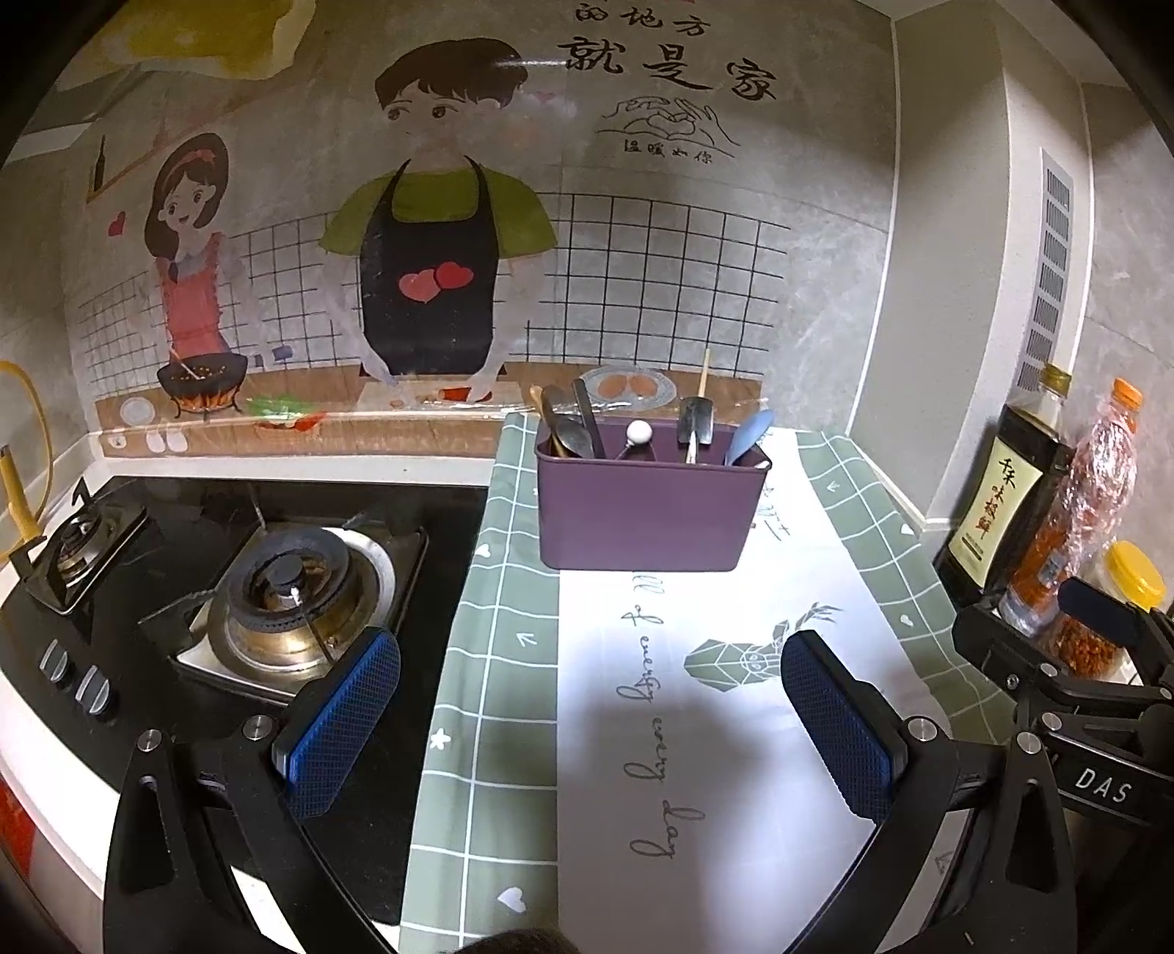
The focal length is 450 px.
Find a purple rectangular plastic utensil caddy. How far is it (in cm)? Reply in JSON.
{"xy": [662, 514], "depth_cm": 35.6}
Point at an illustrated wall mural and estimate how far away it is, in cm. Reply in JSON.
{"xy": [454, 210], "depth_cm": 39.2}
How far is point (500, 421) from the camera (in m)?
0.52
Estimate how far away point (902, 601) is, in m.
0.36
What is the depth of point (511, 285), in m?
0.44
